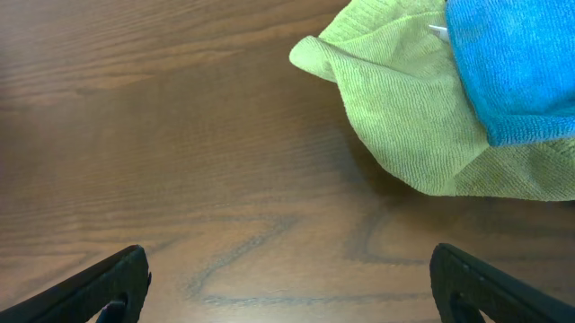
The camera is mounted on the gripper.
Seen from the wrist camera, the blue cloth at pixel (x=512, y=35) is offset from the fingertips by 15 cm right.
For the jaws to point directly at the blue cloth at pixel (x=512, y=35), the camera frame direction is up.
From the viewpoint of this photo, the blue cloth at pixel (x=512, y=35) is 19 cm away.
